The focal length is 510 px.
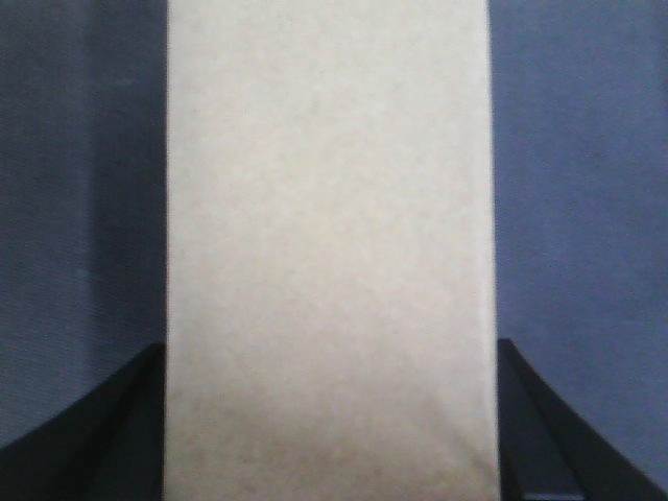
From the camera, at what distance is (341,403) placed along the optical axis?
7.9 centimetres

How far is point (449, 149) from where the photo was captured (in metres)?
0.08

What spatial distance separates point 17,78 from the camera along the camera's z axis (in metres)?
0.22

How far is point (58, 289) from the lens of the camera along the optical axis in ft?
0.71

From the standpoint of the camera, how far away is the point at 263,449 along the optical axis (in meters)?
0.08

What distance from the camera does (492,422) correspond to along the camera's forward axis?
79 millimetres

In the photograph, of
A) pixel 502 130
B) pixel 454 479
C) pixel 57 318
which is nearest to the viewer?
pixel 454 479

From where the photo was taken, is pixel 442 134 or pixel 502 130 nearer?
pixel 442 134

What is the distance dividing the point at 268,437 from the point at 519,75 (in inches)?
10.62

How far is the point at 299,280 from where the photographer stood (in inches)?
3.27

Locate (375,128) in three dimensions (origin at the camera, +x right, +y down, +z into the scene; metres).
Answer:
(0.009, -0.016, 0.085)

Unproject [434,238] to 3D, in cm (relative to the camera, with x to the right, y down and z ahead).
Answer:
(1.8, 0.2, 8.2)

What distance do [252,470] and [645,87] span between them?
1.104ft

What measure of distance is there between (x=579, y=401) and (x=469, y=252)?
0.790 ft

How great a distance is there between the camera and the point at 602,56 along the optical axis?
309mm

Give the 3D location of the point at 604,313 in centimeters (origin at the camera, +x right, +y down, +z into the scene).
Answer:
(15.6, 4.8, 28.6)

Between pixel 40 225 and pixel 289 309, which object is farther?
pixel 40 225

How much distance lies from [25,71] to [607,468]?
248 millimetres

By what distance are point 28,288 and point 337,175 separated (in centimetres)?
18.2

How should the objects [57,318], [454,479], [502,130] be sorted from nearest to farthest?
[454,479]
[57,318]
[502,130]

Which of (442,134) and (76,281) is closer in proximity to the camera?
(442,134)

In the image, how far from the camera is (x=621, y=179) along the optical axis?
0.30 meters
